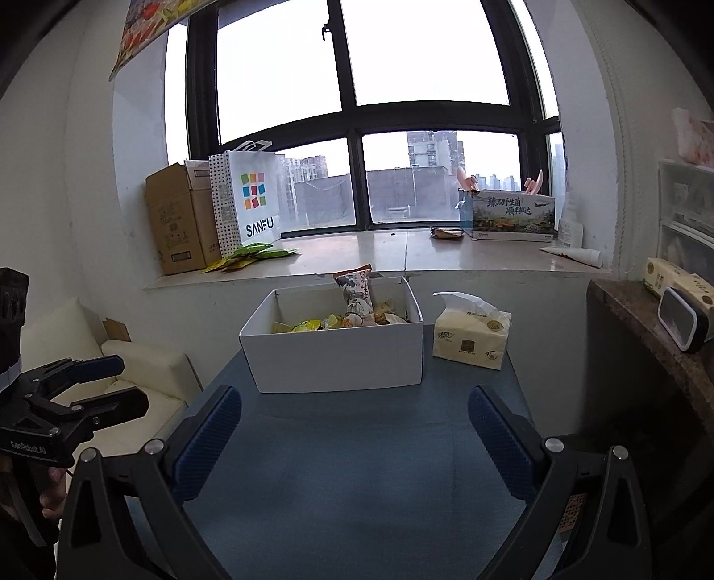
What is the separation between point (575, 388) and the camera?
0.594 metres

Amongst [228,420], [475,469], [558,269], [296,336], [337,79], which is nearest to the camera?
[228,420]

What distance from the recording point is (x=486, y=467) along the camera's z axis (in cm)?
26.8

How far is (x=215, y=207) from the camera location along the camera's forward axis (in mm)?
842

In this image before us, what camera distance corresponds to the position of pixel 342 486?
28.1 centimetres

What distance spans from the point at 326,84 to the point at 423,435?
124.2 cm

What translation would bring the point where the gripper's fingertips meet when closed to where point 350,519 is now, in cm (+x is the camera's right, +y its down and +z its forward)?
(-0.2, 19.6, 10.9)

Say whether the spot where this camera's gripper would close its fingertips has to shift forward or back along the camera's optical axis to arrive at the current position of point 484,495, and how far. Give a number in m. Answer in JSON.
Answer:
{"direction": "forward", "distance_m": 0.106}

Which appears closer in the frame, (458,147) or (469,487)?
(469,487)

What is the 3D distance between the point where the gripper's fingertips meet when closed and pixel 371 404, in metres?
0.302

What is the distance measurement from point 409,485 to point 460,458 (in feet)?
0.247

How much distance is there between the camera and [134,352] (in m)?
0.852

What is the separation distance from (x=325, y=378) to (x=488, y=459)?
0.278 metres

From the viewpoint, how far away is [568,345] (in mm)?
547

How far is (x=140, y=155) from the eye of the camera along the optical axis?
2.206ft

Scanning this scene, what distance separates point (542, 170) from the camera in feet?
2.536

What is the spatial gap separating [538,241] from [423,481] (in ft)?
2.691

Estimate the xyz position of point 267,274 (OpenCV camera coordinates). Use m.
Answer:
(-0.213, -0.088, 0.670)

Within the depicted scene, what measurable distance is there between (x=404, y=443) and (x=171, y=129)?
137.8cm

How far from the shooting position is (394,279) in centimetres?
57.0

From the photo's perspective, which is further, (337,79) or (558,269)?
(337,79)

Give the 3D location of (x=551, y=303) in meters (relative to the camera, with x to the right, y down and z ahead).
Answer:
(0.466, -0.012, 0.518)

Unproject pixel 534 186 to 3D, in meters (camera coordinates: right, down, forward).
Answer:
(0.601, -0.403, 0.693)

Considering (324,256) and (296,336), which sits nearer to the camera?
(296,336)

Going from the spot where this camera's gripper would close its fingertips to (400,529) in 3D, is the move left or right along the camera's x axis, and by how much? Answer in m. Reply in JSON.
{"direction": "right", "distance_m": 0.051}

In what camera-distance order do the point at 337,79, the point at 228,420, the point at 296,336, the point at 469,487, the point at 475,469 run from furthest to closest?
the point at 337,79 → the point at 296,336 → the point at 475,469 → the point at 469,487 → the point at 228,420

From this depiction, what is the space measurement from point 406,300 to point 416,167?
70.6 cm
